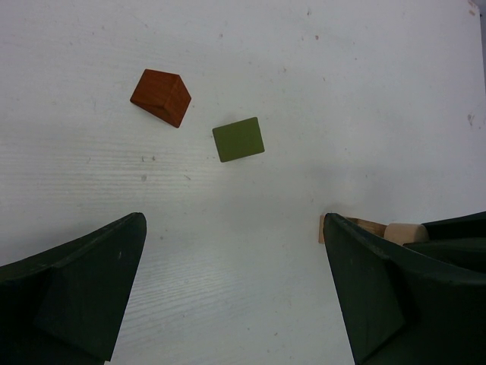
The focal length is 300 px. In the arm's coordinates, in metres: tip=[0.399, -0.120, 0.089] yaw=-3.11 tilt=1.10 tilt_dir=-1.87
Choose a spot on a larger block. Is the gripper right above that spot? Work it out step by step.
Larger block: at (161, 94)
Spot straight below the gripper: (171, 232)
Offset right in the picture ~ -0.019 m
Offset up in the picture ~ 0.095 m
Picture right, in the arm's axes = (cos(yaw), sin(yaw)) = (cos(-3.11), sin(-3.11)) = (-1.000, -0.032)
Picture up, in the arm's axes = (-sin(yaw), cos(yaw)) = (0.032, -1.000)
Move = offset right * picture right + offset up * picture up = -0.019 * (-1.000, -0.032) + 0.095 * (0.032, -1.000) = (0.022, -0.094) m
Goal = tip + move = (0.399, -0.120) + (0.022, -0.094) = (0.421, -0.214) m
Length of the move = sqrt(0.022**2 + (-0.094)**2) = 0.097 m
Lined up (within 0.02 m)? 0.097 >= 0.02, so no
